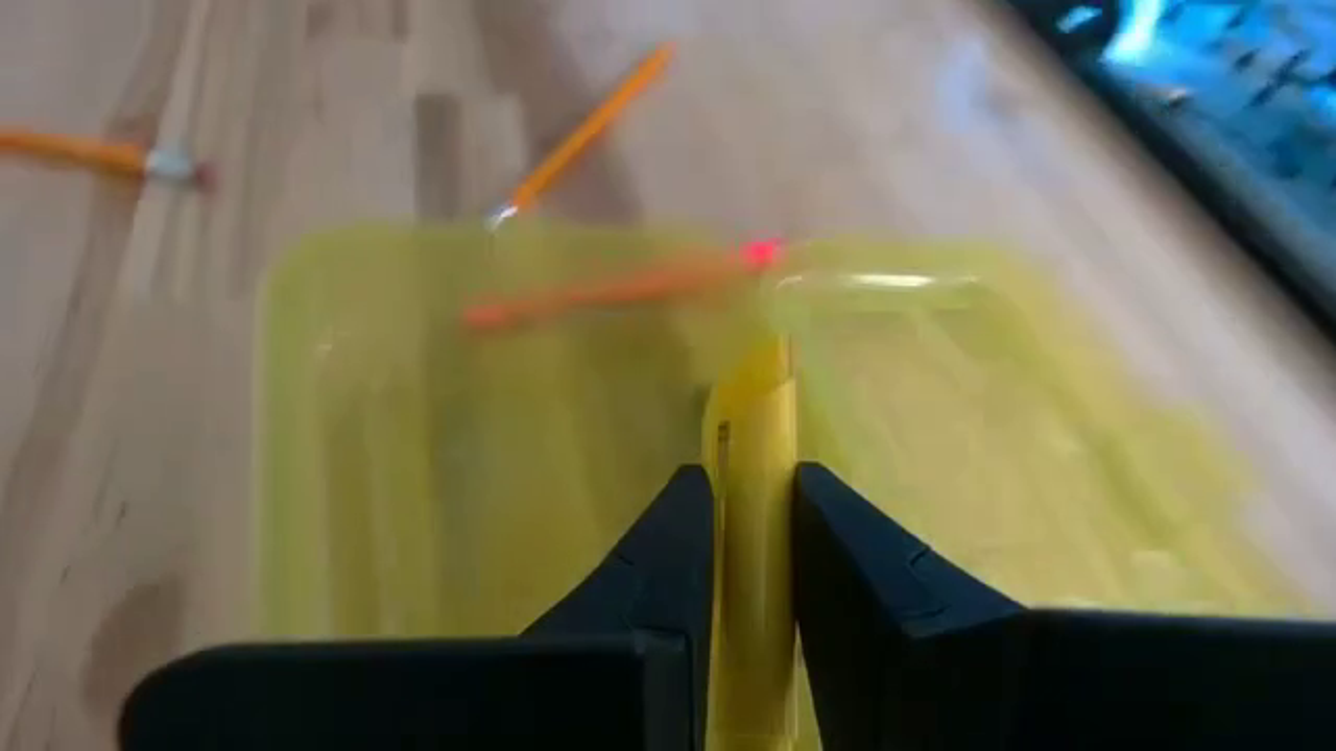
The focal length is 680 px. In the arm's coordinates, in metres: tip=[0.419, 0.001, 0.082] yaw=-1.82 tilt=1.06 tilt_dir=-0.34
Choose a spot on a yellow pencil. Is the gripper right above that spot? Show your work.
Yellow pencil: at (752, 447)
Spot straight below the gripper: (746, 493)
Error right in the image ≈ -0.003 m
Error up in the image ≈ 0.000 m
Image right, in the arm's axes = (cos(yaw), sin(yaw)) = (cos(-1.82), sin(-1.82)) = (-0.247, -0.969)
Image up, in the arm's axes = (-sin(yaw), cos(yaw)) = (0.969, -0.247)
Move = error right · image right + error up · image up = -0.003 · (-0.247, -0.969) + 0.000 · (0.969, -0.247) = (0.001, 0.003) m
Target = tip + move = (0.419, 0.001) + (0.001, 0.003) = (0.420, 0.004) m
Distance to move = √(0.001² + 0.003²) = 0.003 m
Lined up (within 0.02 m)? 0.003 < 0.02, so yes
